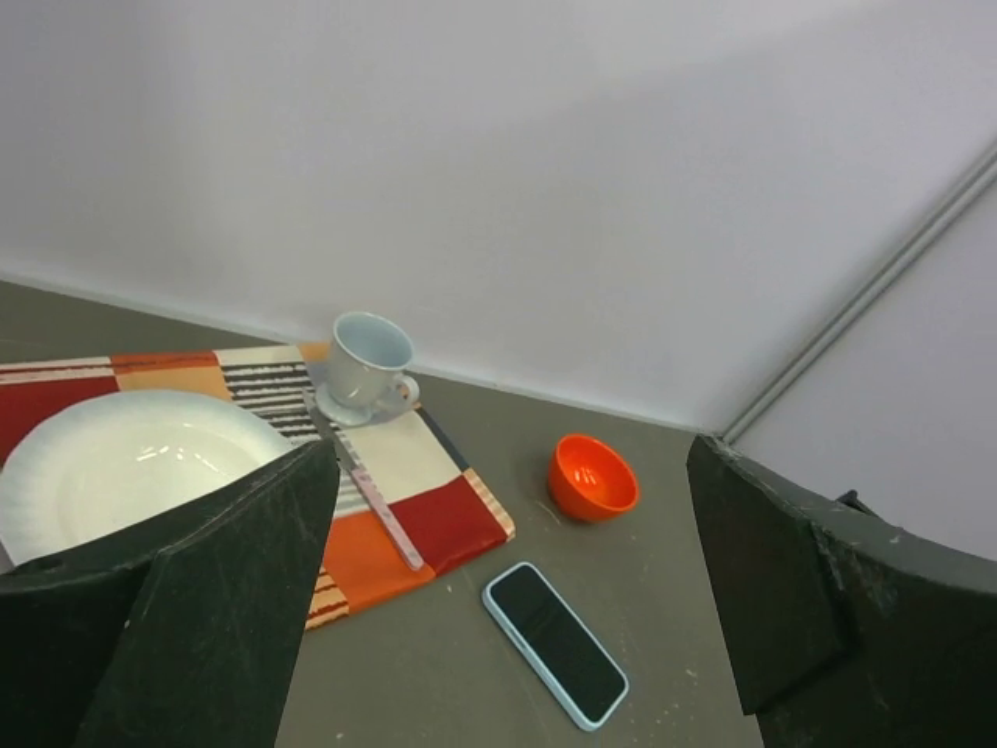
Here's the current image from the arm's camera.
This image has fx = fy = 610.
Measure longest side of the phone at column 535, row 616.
approximately 153 mm
